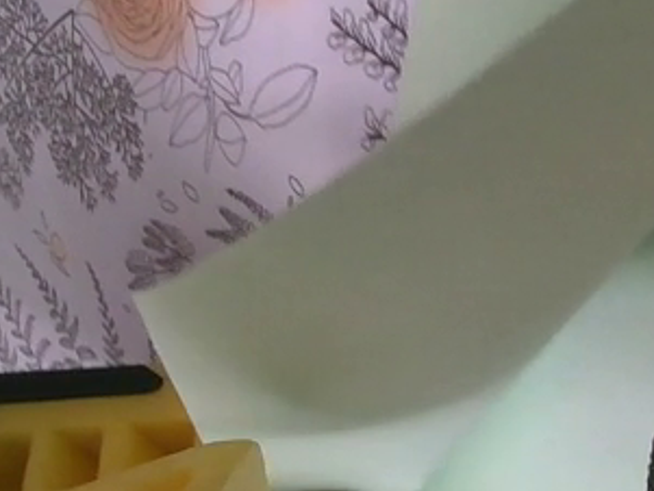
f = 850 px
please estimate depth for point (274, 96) 14.7cm
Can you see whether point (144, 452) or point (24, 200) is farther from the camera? Point (24, 200)
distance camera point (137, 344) 21.5cm
